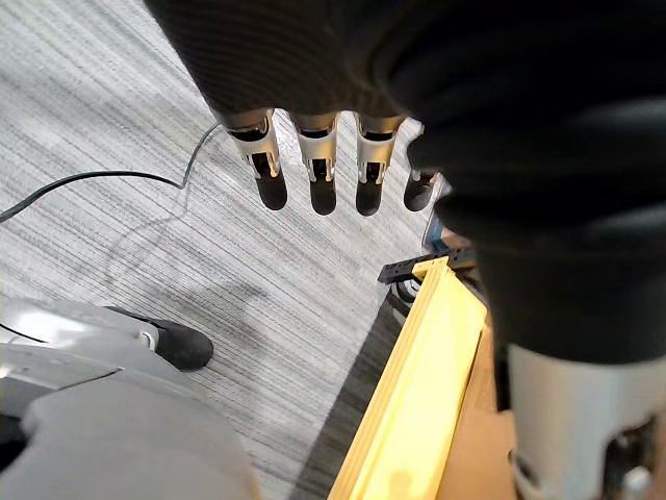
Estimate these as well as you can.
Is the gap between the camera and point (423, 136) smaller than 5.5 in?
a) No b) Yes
b) Yes
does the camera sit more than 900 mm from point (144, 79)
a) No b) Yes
a) No
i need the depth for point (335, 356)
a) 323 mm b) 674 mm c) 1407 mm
b) 674 mm
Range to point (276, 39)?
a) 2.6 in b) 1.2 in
a) 2.6 in
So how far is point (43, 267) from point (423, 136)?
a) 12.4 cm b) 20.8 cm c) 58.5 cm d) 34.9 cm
c) 58.5 cm
